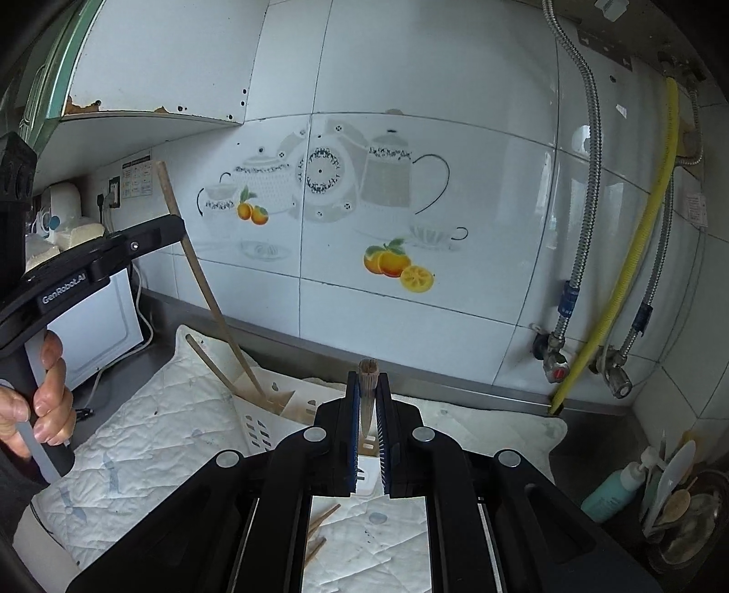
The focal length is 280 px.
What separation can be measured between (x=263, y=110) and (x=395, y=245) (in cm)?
29.7

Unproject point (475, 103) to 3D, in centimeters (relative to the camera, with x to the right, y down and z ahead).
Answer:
(13.9, -25.7, 25.8)

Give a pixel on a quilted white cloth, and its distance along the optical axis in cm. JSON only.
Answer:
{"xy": [137, 434], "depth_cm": 32.6}

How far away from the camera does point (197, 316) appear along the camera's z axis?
513 millimetres

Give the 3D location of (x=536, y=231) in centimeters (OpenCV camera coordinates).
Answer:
(22.2, -10.1, 30.0)

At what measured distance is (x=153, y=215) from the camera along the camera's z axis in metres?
0.474

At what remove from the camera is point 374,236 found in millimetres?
368

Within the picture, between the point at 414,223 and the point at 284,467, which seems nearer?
the point at 284,467

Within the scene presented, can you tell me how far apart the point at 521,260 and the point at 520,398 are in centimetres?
21.6

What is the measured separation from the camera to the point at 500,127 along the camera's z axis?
0.262 m

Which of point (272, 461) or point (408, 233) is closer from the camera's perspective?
point (272, 461)

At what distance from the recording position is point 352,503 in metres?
0.315

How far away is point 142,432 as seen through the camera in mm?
333

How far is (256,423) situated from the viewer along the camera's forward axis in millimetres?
299

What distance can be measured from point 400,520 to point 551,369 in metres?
0.278

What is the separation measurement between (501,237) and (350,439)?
0.327 meters

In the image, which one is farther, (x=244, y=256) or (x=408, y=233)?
(x=244, y=256)

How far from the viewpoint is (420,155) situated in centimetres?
30.8

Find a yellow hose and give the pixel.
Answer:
[637, 256]
